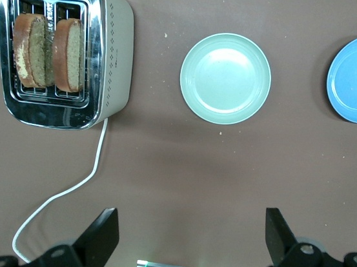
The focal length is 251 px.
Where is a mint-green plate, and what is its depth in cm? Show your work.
Location: (225, 79)
Opposite edges: (179, 79), (270, 79)
Size in the image = 270 − 179 = 91 px
Actual size ≈ 19.9 cm
Distance = focal length × actual size ÷ size in the image = 251 × 19.9 ÷ 91 = 54.9 cm
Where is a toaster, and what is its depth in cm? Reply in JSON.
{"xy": [115, 58], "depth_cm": 43.3}
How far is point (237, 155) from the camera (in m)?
0.610
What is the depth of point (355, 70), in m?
0.565
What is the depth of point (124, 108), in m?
0.577
